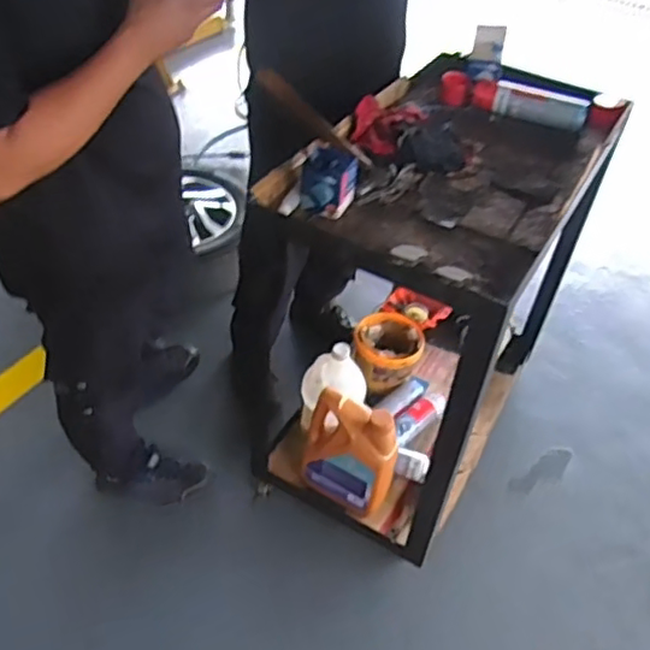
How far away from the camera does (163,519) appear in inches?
61.04

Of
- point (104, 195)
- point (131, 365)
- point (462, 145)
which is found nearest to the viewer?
point (104, 195)

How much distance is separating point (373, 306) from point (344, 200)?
2.810 feet

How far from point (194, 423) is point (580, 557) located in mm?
962

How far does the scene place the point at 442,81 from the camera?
4.880 feet

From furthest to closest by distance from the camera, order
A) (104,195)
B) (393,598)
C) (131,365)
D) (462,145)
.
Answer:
(393,598), (462,145), (131,365), (104,195)

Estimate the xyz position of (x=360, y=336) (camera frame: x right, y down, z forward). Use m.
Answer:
(0.092, 0.029, 1.767)

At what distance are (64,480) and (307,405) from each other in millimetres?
584

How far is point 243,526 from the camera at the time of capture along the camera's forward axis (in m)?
1.565

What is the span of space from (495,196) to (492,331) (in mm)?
306

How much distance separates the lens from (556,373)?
6.191ft

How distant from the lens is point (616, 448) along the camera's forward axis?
1750 mm

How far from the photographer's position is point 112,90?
33.59 inches

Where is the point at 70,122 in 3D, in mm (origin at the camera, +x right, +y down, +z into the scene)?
(-306, -244, 823)

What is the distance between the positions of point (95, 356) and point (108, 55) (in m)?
0.501

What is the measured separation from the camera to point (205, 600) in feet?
4.912

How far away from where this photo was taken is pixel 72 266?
1.033 metres

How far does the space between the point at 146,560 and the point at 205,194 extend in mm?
1143

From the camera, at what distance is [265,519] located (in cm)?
157.4

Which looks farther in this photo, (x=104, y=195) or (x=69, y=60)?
(x=104, y=195)

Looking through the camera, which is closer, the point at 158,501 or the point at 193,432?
the point at 158,501

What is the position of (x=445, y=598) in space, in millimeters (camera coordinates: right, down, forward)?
(259, 586, 1467)
